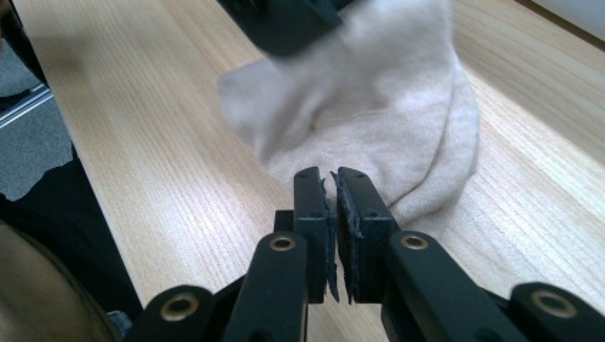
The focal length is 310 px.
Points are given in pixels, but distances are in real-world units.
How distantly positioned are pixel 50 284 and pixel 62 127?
1.101m

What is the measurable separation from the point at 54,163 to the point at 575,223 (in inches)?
50.12

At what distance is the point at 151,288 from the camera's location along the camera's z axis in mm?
127

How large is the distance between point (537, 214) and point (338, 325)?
8.4 cm

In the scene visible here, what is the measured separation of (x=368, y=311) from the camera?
0.364 ft

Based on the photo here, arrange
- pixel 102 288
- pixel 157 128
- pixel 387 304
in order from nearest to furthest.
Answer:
pixel 387 304
pixel 157 128
pixel 102 288

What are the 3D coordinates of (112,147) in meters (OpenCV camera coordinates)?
(-0.097, -0.012, 0.158)

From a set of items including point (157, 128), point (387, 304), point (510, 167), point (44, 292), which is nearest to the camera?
point (387, 304)

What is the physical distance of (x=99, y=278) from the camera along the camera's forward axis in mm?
221

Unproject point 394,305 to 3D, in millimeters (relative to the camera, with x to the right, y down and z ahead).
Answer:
(19, 28, 63)

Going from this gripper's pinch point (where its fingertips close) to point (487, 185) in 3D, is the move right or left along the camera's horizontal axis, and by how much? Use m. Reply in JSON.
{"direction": "right", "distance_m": 0.064}

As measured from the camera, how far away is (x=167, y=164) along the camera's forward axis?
0.487ft

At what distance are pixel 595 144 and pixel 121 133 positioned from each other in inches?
8.35

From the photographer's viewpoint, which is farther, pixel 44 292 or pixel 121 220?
pixel 44 292

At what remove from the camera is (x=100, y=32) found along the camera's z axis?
0.637ft

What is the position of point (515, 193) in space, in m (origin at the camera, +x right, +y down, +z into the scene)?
(0.082, 0.009, 0.118)

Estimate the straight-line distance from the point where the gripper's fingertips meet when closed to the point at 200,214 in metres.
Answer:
0.060

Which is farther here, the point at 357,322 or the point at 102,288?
the point at 102,288

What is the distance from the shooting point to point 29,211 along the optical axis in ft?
0.792

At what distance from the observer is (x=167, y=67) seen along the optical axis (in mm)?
173

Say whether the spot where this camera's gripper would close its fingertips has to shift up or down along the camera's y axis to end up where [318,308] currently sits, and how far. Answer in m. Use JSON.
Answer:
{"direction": "down", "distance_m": 0.043}

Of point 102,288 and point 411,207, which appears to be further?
point 102,288

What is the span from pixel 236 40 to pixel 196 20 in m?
0.033

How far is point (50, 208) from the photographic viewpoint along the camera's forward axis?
0.787ft

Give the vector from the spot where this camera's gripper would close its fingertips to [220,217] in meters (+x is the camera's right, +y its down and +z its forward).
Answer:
(-0.044, 0.014, 0.022)

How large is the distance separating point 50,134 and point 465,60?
1304 millimetres

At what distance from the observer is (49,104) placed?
3.615 ft
